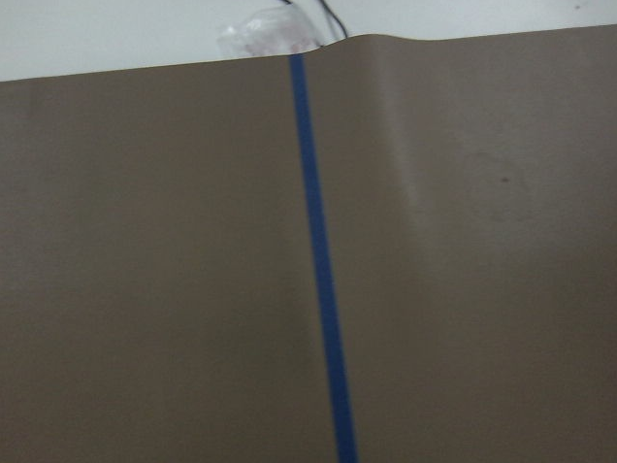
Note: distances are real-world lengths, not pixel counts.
Straight-line distance, the spot at (539, 204) to the spot at (294, 81)?

0.178 metres

Say the depth of the spot at (367, 102).

0.302 metres

Is the spot at (294, 81) less than 0.6 metres out from the lens? True or false?

True

From the camera, how far is the spot at (51, 327)?

0.259 metres

So which is further, the spot at (589, 413) or the spot at (539, 204)?

The spot at (539, 204)

Can you tell how far the spot at (145, 229) is from the camera?

0.277 metres

How far does the camera sit from the spot at (407, 381)?

0.243 metres

